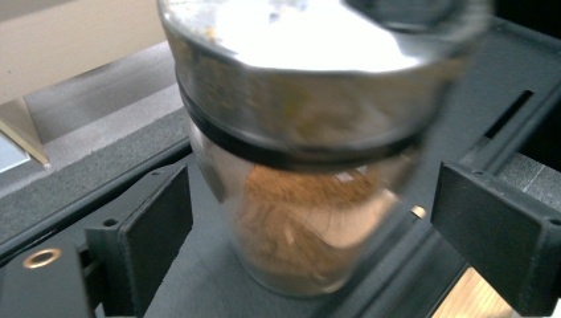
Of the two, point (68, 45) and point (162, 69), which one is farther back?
Point (162, 69)
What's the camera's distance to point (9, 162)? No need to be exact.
Around 4 feet
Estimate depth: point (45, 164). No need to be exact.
Around 4 feet
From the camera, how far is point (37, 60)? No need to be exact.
Around 4 feet
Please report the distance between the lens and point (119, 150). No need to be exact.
Around 4 feet
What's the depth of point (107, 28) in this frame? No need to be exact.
Around 4 feet
